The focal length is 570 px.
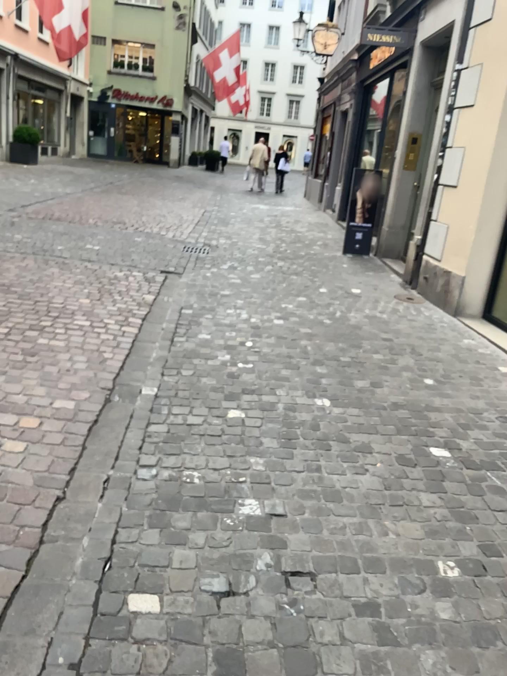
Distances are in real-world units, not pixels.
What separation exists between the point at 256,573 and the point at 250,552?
0.37 ft

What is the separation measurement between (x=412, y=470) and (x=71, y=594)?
1609 mm

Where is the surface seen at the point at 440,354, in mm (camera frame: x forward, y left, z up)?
(4492, -1494, -184)

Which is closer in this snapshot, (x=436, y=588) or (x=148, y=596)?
(x=148, y=596)

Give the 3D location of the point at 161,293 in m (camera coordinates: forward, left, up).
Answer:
(4.93, 0.80, 0.33)

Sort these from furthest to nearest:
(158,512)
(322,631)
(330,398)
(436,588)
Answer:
(330,398) > (158,512) > (436,588) > (322,631)

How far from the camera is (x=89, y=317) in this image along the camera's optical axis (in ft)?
13.9

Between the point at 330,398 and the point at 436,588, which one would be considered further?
the point at 330,398

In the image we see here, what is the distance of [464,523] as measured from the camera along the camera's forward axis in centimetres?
231

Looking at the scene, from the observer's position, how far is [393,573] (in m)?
1.98

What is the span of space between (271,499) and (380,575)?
546 mm

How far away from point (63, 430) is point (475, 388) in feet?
8.64

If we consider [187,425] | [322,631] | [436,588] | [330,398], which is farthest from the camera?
[330,398]

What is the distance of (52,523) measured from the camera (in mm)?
2084

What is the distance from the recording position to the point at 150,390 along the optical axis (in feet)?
10.7

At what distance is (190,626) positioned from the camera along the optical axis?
5.53ft

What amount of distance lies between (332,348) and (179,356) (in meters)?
1.19

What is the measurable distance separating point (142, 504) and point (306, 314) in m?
2.93

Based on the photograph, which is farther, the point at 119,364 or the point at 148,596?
the point at 119,364

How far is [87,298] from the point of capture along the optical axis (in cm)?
459

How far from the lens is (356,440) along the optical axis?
292cm

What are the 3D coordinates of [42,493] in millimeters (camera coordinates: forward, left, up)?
(2223, 825, -640)

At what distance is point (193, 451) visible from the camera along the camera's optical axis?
267 centimetres
